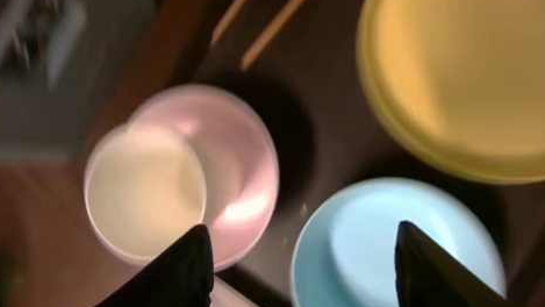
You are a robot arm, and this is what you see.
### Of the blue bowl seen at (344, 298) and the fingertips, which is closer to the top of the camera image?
The fingertips

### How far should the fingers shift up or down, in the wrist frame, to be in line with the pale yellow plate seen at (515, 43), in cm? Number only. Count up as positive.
+1.1

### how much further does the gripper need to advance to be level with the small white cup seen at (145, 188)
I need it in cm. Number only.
11.0

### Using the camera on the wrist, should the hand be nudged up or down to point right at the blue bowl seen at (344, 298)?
down

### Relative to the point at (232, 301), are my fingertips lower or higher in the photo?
Higher

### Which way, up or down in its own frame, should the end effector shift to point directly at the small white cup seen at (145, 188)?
down

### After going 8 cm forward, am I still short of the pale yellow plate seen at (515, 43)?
Yes

